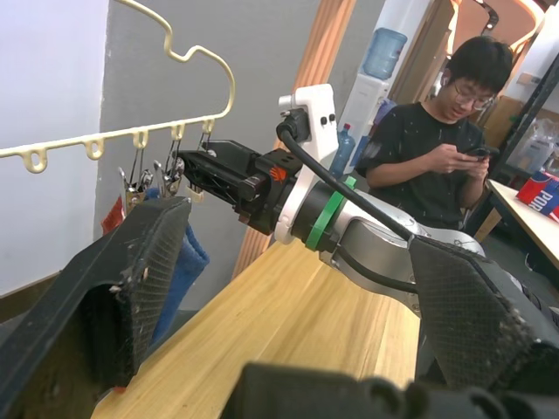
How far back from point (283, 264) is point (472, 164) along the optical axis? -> 41.0 cm
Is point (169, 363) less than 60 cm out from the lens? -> yes
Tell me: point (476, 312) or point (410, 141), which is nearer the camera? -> point (476, 312)
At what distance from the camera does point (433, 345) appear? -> 8.8 cm
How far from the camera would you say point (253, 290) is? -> 53.2 cm
